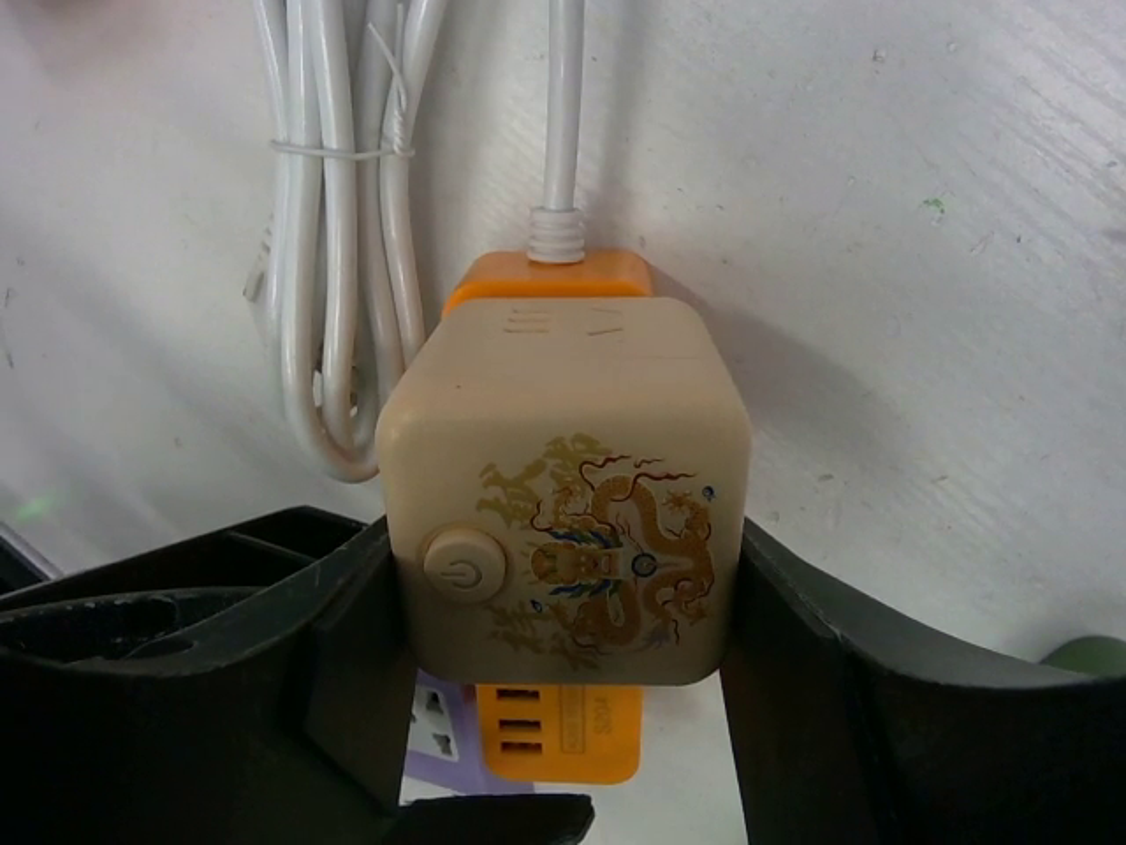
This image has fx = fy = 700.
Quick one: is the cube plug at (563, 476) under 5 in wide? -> yes
